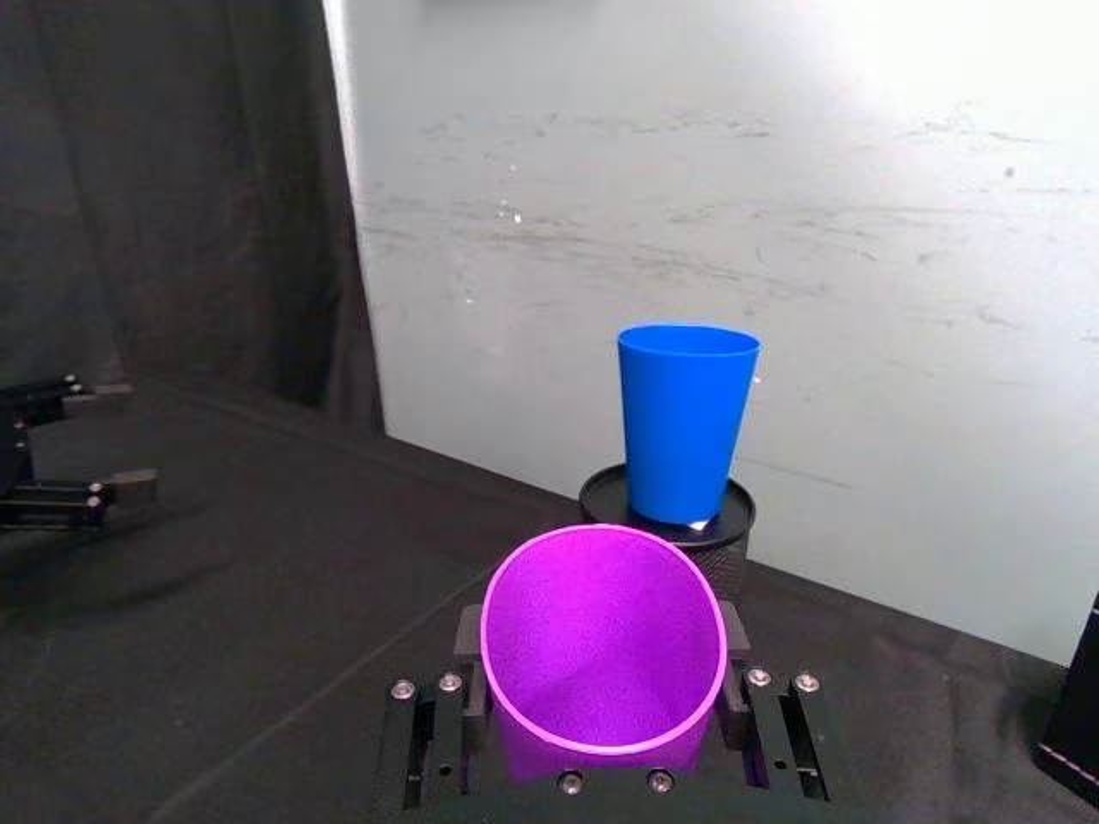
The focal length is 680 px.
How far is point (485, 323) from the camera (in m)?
0.922
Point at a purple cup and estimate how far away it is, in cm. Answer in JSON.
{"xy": [601, 618], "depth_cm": 17.0}
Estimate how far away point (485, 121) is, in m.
0.825
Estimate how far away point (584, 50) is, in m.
0.719
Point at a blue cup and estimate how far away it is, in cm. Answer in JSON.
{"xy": [684, 373], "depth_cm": 27.8}
